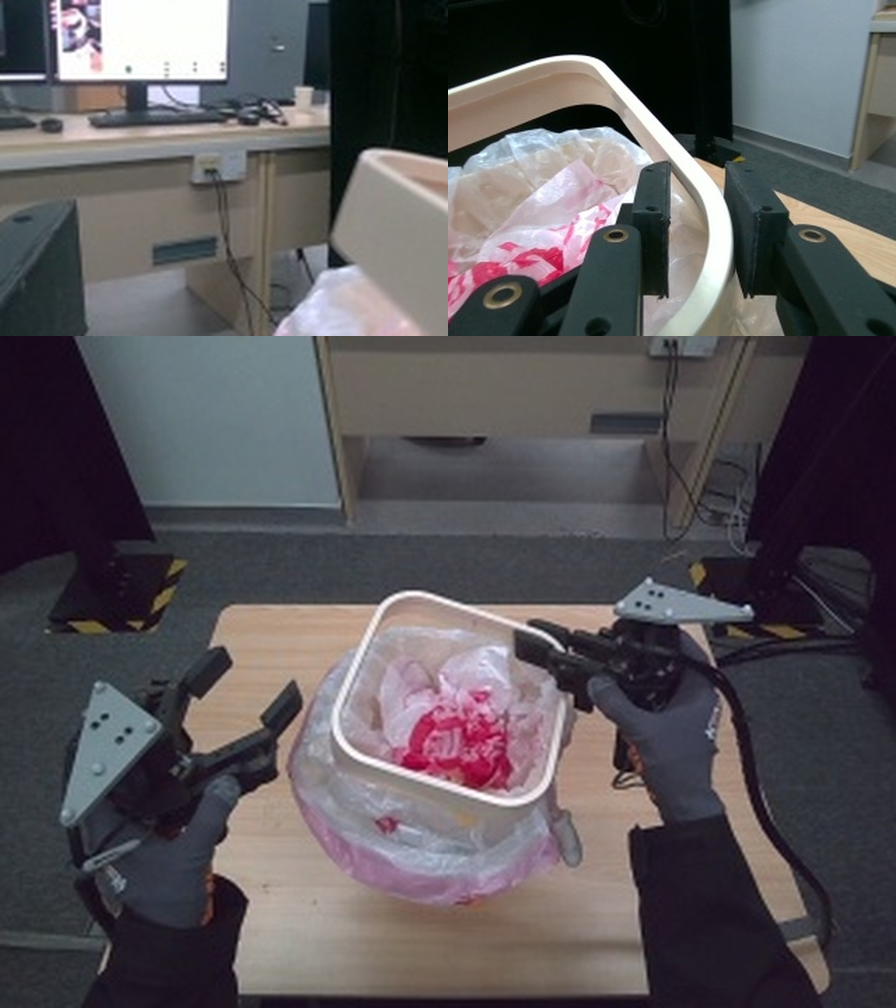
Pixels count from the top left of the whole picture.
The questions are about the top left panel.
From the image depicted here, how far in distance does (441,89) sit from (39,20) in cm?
115.6

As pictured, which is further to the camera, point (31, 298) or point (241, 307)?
point (241, 307)

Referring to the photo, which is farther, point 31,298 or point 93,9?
point 93,9

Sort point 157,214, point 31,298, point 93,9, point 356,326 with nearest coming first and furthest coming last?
point 31,298 < point 356,326 < point 157,214 < point 93,9

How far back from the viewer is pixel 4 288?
0.230 ft

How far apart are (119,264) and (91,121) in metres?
0.442

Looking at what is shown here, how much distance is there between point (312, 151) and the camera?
1.848m

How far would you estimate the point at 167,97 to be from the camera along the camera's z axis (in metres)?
2.111

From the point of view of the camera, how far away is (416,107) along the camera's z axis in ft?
5.226

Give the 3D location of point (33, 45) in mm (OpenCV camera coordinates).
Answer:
(-564, -363, 1773)

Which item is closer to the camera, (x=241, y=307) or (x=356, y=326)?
(x=356, y=326)

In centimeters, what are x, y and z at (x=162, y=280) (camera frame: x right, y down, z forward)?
(-25.0, 45.7, 238.5)

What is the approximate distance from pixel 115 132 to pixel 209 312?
0.810m

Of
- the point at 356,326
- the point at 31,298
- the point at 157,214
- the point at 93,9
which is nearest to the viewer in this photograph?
the point at 31,298

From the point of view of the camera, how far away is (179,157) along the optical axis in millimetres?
1650

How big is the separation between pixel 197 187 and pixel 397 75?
0.617 m

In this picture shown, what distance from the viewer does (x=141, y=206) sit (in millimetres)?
1630

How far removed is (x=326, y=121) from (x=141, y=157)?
64.0 cm

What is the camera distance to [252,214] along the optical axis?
5.893ft

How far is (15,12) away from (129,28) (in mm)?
339

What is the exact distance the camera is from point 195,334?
197.3 centimetres

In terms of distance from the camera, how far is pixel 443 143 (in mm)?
1601

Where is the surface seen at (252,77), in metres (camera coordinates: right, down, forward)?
(0.248, -0.777, 5.215)
